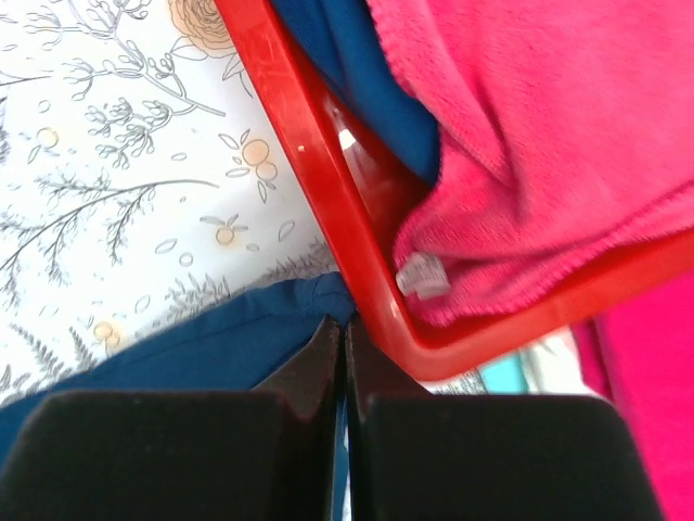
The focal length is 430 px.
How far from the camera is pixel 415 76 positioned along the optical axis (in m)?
0.120

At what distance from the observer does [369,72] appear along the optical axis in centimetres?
14.0

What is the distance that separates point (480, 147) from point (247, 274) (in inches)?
4.96

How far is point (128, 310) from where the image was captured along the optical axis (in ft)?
0.687

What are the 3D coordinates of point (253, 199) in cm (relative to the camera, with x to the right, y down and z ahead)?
(-4.5, -3.1, 20.3)

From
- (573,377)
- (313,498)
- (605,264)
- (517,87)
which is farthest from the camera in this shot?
(573,377)

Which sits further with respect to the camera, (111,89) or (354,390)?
(111,89)

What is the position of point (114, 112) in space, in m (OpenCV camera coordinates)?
(-0.106, -0.069, 0.191)

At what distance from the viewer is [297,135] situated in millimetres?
124

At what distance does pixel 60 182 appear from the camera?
0.641 ft

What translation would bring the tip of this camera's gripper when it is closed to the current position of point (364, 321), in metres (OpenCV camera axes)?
(0.007, -0.001, -0.014)

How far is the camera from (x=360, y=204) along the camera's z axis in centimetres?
13.2

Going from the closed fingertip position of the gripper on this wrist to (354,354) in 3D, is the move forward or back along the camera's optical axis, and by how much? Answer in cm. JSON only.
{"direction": "back", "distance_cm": 4.7}

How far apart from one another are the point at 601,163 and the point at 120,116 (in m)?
0.194

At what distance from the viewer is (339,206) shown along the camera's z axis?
130mm

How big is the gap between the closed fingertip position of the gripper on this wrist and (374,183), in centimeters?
7.8

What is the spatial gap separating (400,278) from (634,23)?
10.9 cm

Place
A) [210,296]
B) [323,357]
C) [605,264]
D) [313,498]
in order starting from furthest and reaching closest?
1. [210,296]
2. [605,264]
3. [323,357]
4. [313,498]

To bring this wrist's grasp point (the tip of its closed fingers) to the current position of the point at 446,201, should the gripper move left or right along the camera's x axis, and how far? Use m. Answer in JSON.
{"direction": "right", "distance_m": 0.037}

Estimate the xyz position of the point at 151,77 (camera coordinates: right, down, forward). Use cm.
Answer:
(-8.8, -8.4, 19.0)

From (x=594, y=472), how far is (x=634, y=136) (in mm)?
129

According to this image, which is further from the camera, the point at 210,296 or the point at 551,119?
the point at 210,296

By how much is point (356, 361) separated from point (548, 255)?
0.281 feet

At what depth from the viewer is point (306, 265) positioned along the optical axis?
0.211 meters

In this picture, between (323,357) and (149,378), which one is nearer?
(323,357)

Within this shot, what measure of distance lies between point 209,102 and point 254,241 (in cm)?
6.7

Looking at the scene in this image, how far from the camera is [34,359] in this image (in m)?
0.211
